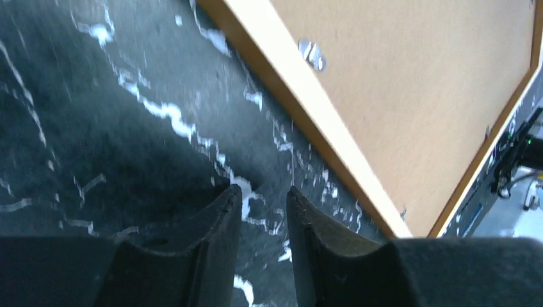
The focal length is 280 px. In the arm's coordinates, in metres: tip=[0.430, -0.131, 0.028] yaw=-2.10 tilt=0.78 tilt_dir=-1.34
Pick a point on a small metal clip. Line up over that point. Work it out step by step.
Small metal clip: pixel (310, 50)
Spot straight below the gripper: (252, 182)
Gap right in the picture ~ 0.036 m
Gap up in the picture ~ 0.070 m
Picture right, in the arm's axes = (cos(yaw), sin(yaw)) = (cos(-2.10), sin(-2.10)) = (-0.505, -0.863)
Picture up, in the arm's axes = (-sin(yaw), cos(yaw)) = (0.863, -0.505)
Move = gap right * picture right + gap up * picture up = 0.036 * (-0.505, -0.863) + 0.070 * (0.863, -0.505) = (0.042, -0.066) m
New position = tip + move = (0.430, -0.131) + (0.042, -0.066) = (0.472, -0.197) m
Length of the move = sqrt(0.042**2 + (-0.066)**2) = 0.078 m
Lined up before the move (within 0.02 m)? 0.078 >= 0.02, so no
